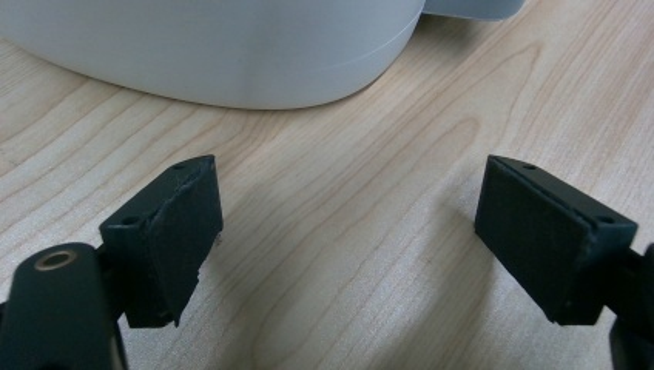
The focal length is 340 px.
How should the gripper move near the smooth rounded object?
Approach it slowly so the fingers don't bump or push it.
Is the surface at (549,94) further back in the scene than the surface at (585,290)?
Yes.
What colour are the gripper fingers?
The gripper fingers are black.
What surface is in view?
A light wood-grain tabletop
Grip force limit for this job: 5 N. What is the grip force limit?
5 N
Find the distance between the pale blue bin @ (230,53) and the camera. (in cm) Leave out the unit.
9.6
